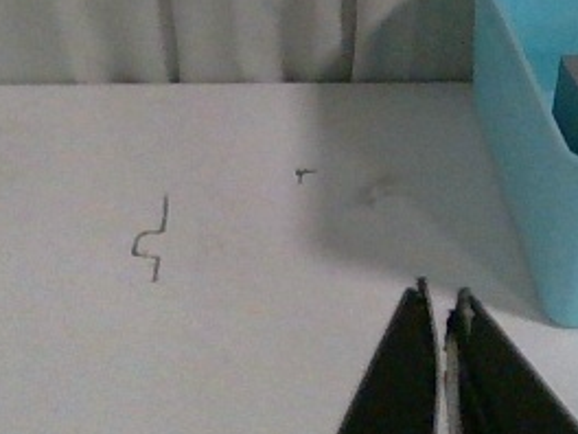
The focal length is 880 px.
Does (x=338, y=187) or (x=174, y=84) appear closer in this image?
(x=338, y=187)

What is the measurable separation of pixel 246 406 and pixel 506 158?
20.8 cm

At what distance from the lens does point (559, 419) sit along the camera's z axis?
7.8 cm

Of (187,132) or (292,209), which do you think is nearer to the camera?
(292,209)

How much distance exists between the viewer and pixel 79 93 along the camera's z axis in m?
0.61

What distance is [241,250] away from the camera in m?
0.48

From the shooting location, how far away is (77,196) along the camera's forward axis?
1.697 ft

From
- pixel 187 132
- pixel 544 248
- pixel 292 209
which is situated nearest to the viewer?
pixel 544 248

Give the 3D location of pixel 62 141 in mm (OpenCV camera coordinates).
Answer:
(-143, -49, 563)

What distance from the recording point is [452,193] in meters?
0.51

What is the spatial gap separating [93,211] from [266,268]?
0.363ft

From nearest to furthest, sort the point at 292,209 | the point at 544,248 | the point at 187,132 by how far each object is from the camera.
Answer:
the point at 544,248, the point at 292,209, the point at 187,132

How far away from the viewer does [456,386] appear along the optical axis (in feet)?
0.28

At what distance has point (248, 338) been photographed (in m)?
0.43

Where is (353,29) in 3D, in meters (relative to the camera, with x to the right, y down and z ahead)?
(0.044, -0.128, 0.587)

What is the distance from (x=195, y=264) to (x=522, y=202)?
17.7cm

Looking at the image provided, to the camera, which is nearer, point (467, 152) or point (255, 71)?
point (467, 152)

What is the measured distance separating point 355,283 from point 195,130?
0.567 feet

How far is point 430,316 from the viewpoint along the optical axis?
0.305ft

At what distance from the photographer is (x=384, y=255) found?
1.550 feet

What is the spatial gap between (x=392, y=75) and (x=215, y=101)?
12.5 cm

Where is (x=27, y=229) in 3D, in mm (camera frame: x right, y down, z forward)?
(-144, 5, 496)
